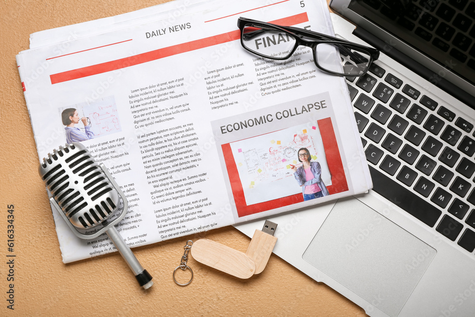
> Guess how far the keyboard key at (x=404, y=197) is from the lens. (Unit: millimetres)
330 mm
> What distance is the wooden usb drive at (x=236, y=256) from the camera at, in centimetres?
34.7 cm
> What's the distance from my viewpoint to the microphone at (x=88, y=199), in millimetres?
316 mm
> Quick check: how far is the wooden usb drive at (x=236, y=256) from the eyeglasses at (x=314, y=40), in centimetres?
22.3 cm
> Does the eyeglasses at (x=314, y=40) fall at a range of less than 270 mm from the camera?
Nope
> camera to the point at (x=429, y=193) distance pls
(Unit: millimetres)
326 mm
